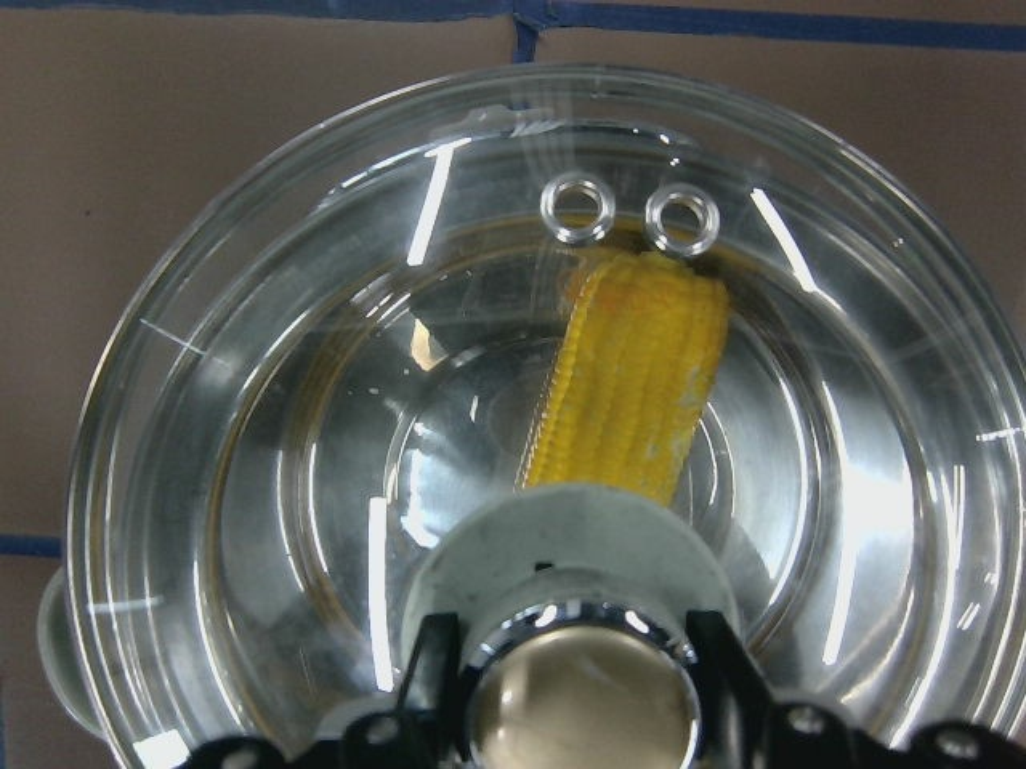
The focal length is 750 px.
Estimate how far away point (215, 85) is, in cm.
30.6
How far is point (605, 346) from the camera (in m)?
0.230
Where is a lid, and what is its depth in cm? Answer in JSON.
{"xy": [318, 385], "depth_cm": 24.2}
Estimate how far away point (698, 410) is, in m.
0.238
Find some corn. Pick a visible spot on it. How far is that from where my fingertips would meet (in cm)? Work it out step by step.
Where the fingertips would meet: pixel (571, 652), depth ≈ 16.0 cm
Corn: pixel (646, 332), depth ≈ 22.7 cm
Forward = object depth - fingertip depth = 22.7 - 16.0 = 6.7 cm
Right of the fingertips ≈ 2.8 cm
Down from the fingertips ≈ -7.4 cm
Distance = √(forward² + right² + down²) = √(6.7² + 2.8² + (-7.4)²) = 10.4 cm
